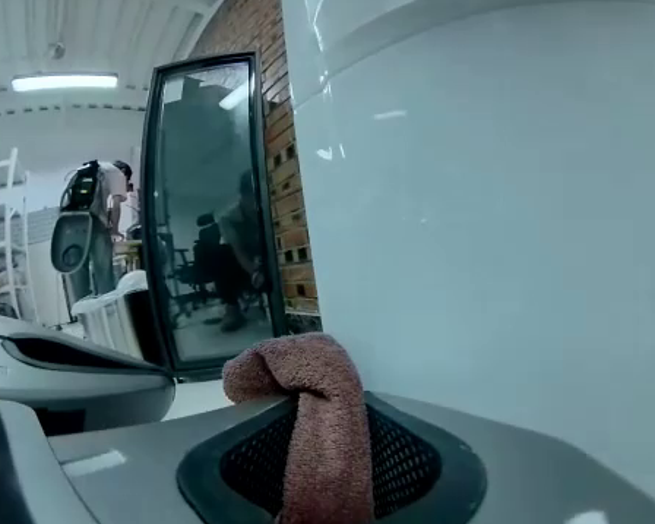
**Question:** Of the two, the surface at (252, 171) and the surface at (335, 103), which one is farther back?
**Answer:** The surface at (252, 171) is further away.

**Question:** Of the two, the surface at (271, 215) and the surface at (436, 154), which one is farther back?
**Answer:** The surface at (271, 215) is further away.

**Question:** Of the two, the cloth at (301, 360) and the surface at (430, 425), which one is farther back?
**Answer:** The cloth at (301, 360) is further away.

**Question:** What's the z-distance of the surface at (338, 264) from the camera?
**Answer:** Depth: 11.5 centimetres.

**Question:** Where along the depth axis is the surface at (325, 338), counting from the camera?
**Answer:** 10.2 centimetres or so.

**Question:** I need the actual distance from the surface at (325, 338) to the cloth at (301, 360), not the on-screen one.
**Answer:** 1.6 centimetres

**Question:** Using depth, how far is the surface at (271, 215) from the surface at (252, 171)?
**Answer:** Approximately 14.6 centimetres.

